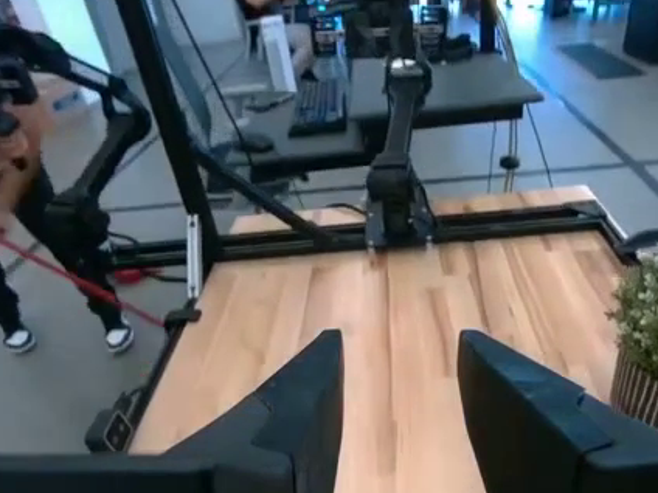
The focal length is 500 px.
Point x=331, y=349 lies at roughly 9.4 centimetres from the camera.
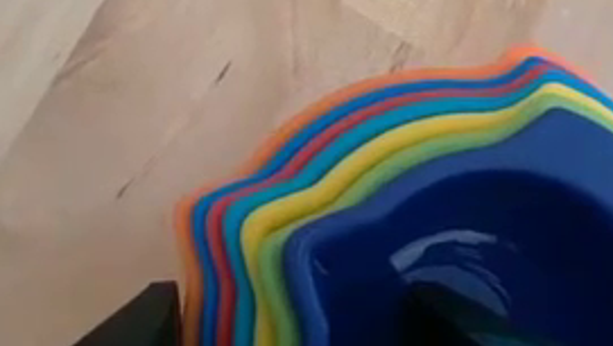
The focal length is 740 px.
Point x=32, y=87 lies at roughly 15.2 centimetres from the camera.
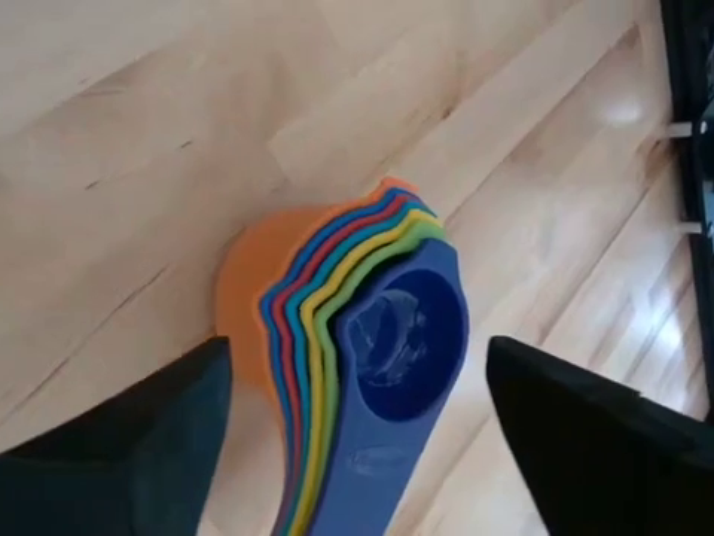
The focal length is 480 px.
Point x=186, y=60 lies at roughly 16.6 centimetres from the camera.
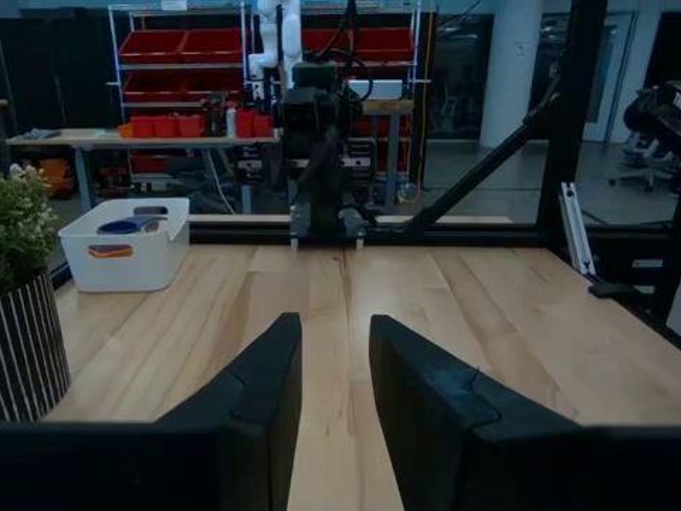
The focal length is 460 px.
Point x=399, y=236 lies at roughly 77.2 centimetres from the camera.
